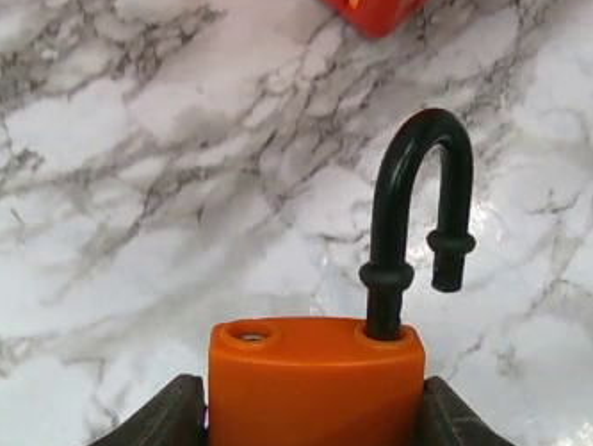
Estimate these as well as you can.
<question>Give me the range from the camera to the spot at [109, 313]. I need it in centimetres.</question>
<answer>~32.6 centimeters.</answer>
<question>Estimate, in the real 3D scene, the distance from the spot at [40, 254] to the spot at [72, 86]. I need it in centimetres.</question>
<answer>~8.8 centimeters.</answer>
<question>How far away does the spot at [308, 25] sit from the point where this was shot? I need it in centimetres.</question>
<answer>~38.9 centimeters.</answer>
